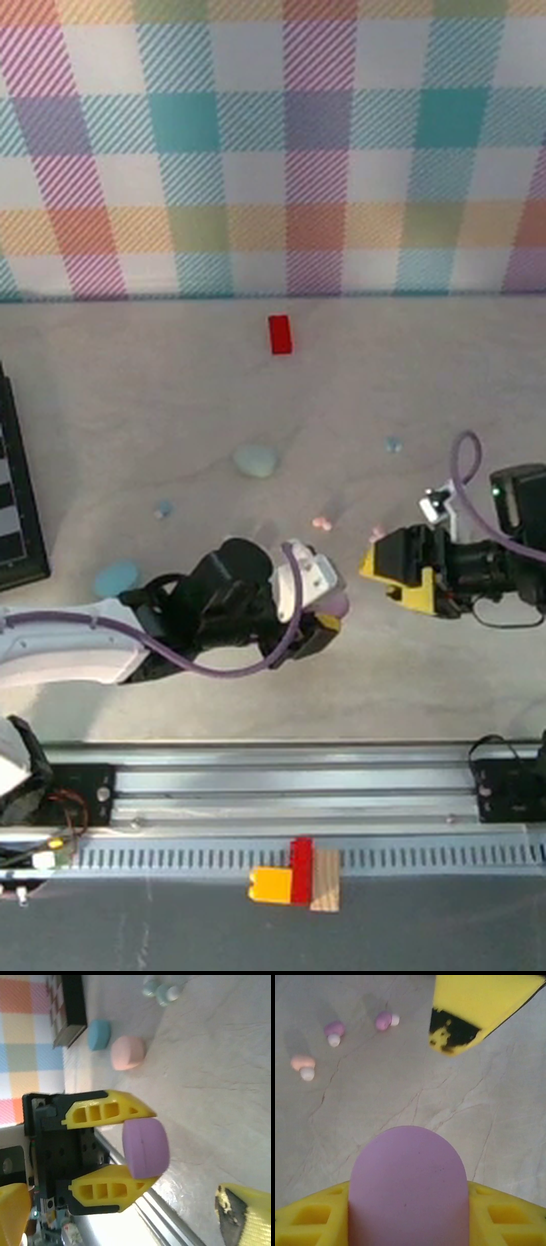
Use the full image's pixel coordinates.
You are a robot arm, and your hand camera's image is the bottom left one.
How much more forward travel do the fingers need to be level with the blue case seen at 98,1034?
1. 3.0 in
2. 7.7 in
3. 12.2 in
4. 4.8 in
3
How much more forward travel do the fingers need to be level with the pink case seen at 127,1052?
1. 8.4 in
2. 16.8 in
1
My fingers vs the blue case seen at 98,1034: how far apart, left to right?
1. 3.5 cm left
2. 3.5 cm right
1
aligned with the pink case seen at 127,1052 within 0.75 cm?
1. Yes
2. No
2
